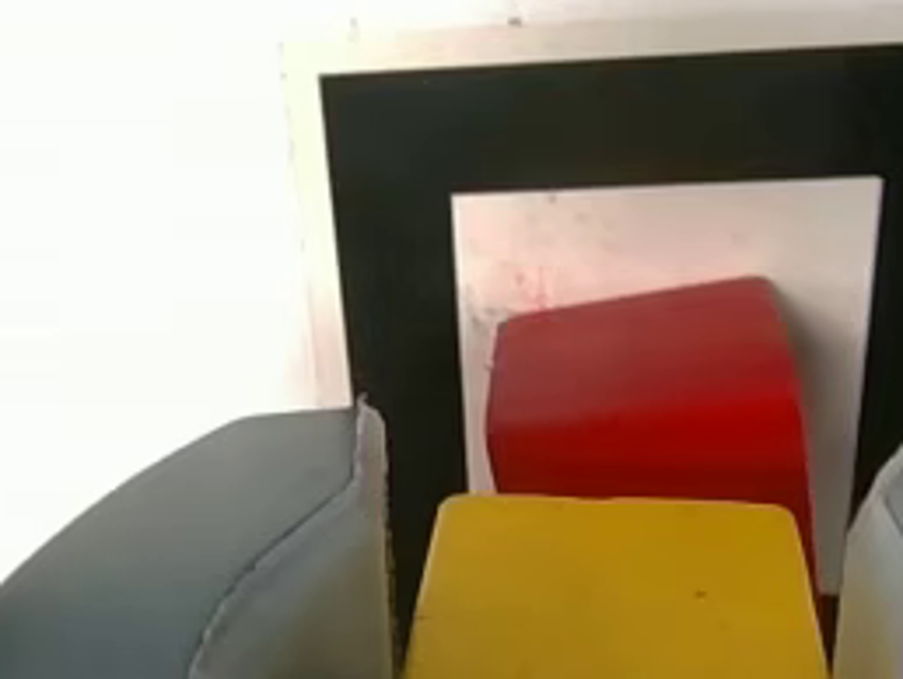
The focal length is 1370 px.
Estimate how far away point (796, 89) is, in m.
0.19
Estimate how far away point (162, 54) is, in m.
0.20
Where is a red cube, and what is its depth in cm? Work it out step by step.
Pixel: (642, 397)
Opposite edges: (488, 447), (802, 422)
Apparent span = sqrt((802 - 488)**2 + (447 - 422)**2) = 315 px
True span ~ 3.9 cm
Depth = focal length * true span / apparent span = 1370 * 3.9 / 315 = 17.0 cm
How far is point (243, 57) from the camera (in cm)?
19.6
